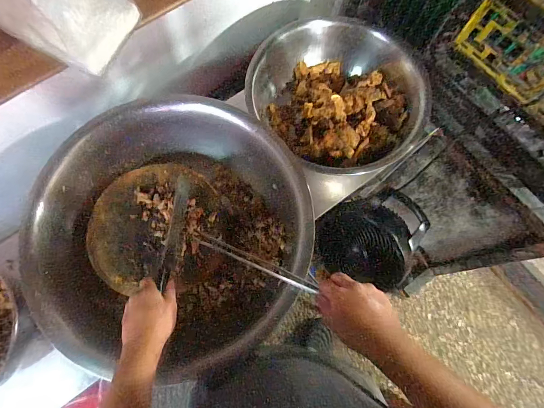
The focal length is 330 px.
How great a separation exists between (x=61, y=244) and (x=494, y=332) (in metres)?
1.675

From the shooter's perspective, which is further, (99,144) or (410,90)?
(410,90)

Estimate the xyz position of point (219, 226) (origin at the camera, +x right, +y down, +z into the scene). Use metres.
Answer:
(-0.114, 0.049, 0.686)

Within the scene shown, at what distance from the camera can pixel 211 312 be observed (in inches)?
27.49

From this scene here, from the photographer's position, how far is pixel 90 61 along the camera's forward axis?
362mm

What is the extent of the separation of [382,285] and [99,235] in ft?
2.184

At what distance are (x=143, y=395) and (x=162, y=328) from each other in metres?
0.093

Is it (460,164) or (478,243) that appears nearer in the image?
(460,164)

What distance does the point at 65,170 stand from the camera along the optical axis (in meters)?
0.642

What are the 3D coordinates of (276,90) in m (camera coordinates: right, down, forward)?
(0.009, -0.303, 0.875)

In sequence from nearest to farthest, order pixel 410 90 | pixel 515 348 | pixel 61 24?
pixel 61 24 → pixel 410 90 → pixel 515 348

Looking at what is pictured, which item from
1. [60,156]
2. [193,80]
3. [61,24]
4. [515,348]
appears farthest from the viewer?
[515,348]

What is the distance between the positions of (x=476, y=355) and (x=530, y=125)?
112.3 centimetres

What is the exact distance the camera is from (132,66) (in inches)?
30.70

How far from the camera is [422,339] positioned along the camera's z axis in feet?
4.673

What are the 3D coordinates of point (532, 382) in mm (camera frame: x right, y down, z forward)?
(1043, 725, 1425)

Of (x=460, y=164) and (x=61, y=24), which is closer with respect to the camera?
(x=61, y=24)

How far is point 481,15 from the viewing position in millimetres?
656

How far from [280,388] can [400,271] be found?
42.9 centimetres

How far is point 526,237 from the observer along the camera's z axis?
0.896m

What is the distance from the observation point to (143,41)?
0.761 metres

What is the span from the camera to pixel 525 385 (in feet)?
4.660

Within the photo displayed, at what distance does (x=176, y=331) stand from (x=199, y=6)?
76.2 cm
